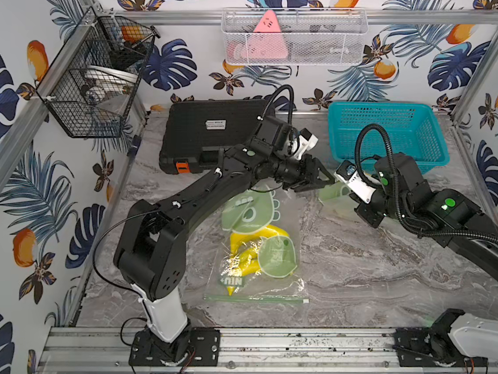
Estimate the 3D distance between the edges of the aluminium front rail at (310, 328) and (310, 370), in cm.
8.4
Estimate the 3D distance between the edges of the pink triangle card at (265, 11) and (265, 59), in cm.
12.8
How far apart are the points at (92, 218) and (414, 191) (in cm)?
89.1
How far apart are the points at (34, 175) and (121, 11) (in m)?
0.513
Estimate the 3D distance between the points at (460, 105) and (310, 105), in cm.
54.5
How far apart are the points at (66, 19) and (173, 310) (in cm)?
76.5
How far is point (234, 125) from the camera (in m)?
1.109
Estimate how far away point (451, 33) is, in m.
1.021
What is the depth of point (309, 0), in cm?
93.4
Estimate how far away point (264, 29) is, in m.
0.910
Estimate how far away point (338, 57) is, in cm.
93.1
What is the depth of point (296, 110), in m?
1.287
